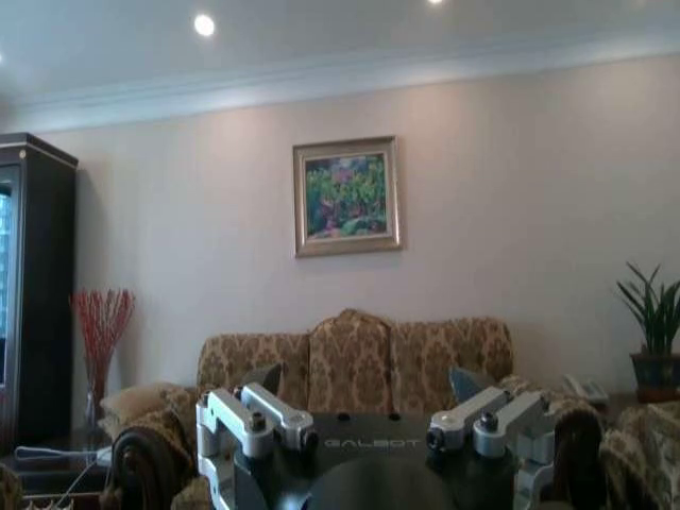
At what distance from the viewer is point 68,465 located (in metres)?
1.814

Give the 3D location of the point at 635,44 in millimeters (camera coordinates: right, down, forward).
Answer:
(2162, -1185, 2533)

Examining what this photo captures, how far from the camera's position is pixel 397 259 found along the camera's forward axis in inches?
100.69

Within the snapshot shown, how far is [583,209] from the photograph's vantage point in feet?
8.073

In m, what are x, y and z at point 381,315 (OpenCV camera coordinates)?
(0.283, 0.307, 2.521)

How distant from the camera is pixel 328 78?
106.61 inches

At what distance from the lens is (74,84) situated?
9.090 ft

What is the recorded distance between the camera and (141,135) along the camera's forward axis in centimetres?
281.9

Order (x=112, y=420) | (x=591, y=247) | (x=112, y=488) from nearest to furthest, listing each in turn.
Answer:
(x=112, y=488), (x=112, y=420), (x=591, y=247)

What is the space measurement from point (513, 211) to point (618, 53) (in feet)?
3.945

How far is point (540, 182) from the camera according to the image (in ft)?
8.239

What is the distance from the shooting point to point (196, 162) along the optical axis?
2755 millimetres

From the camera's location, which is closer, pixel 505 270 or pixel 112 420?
pixel 112 420

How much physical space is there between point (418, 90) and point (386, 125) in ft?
1.053

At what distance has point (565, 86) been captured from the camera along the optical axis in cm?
256.4

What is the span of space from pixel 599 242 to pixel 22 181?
406.2 centimetres

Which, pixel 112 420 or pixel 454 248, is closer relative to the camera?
pixel 112 420

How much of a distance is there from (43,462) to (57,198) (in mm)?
1506

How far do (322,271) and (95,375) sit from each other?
171.2cm

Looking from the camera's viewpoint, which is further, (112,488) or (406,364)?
(406,364)

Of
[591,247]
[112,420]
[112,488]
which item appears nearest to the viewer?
[112,488]

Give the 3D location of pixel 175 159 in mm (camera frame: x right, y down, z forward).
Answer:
(-1348, -596, 2772)

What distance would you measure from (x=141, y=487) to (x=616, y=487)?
6.905ft
